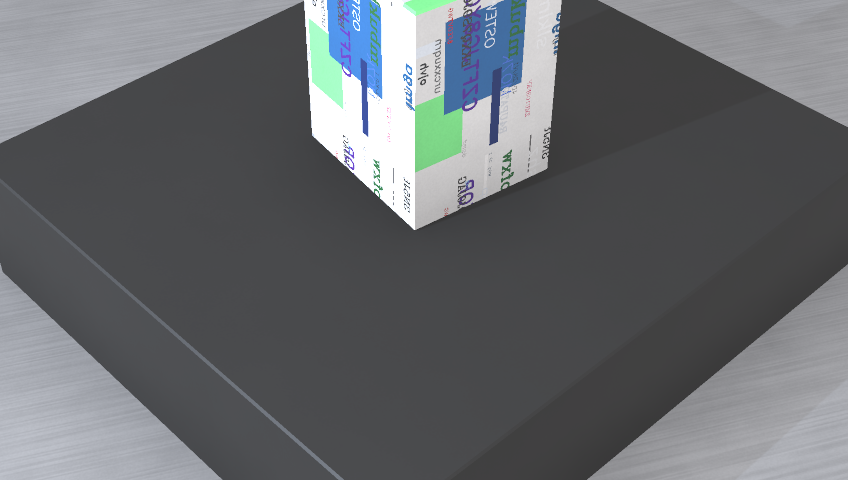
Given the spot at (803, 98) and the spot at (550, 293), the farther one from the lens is the spot at (803, 98).
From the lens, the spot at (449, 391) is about 419 mm away.
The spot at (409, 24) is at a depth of 422 mm.
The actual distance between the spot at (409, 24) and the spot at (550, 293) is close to 102 mm.
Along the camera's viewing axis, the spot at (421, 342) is 434 mm out.
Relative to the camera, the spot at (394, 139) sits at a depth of 460 mm.
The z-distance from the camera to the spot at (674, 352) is 467 mm.
